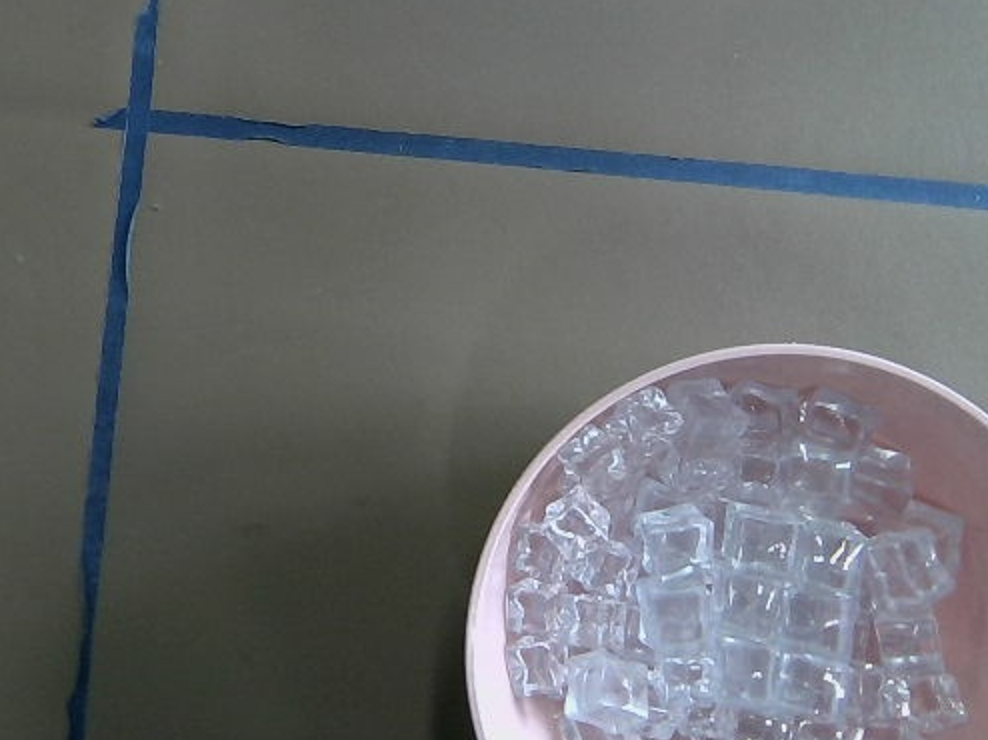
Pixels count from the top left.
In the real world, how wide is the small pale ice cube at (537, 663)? Approximately 20 millimetres
